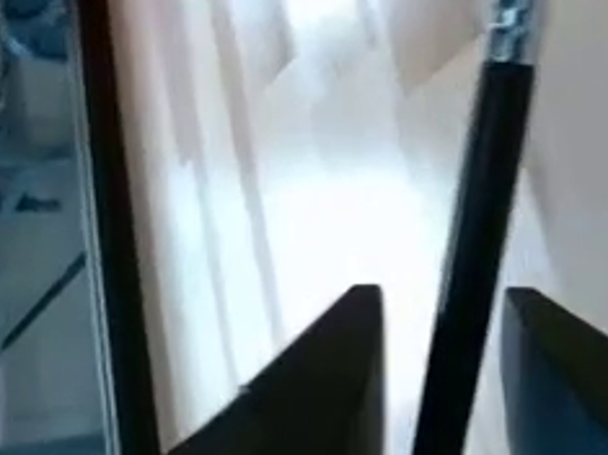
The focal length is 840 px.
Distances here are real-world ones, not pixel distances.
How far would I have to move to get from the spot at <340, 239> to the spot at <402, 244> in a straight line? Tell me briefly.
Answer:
Straight line: 34 millimeters.
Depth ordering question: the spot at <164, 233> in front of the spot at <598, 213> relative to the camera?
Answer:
No.
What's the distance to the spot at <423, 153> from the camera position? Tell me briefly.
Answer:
234 millimeters.
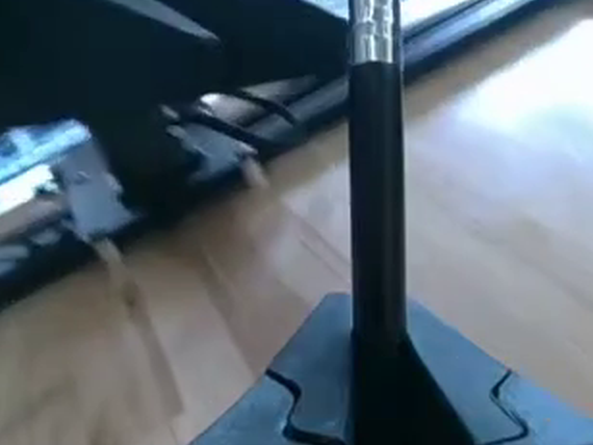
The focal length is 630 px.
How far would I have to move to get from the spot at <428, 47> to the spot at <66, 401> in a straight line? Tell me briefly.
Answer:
Straight line: 347 millimeters.
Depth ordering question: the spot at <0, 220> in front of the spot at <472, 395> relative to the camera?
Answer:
No.
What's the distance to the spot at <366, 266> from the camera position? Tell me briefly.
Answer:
83 millimeters.
